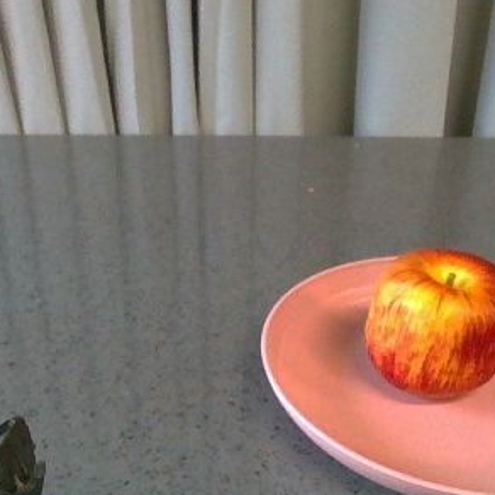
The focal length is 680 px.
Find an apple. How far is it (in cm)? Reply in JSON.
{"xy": [443, 307], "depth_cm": 30.2}
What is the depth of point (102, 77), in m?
0.692
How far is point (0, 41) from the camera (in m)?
0.674
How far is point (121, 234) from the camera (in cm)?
51.0
